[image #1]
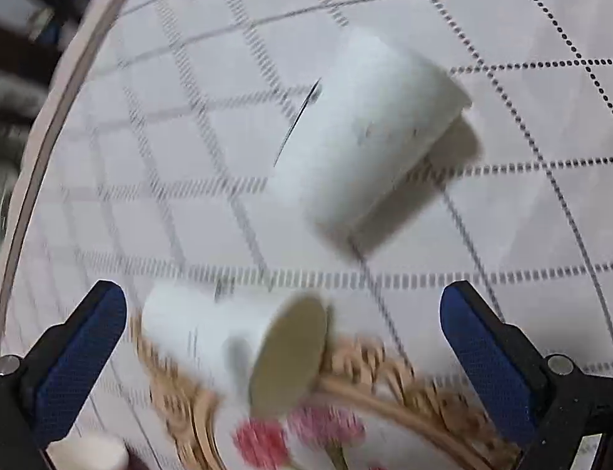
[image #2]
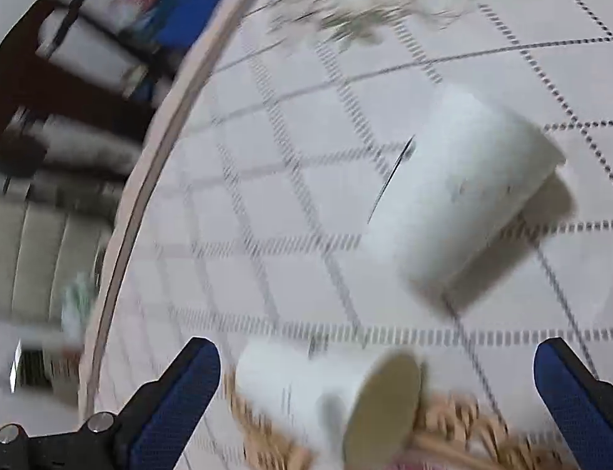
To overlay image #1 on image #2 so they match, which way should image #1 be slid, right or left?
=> right
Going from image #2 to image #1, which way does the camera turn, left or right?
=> right
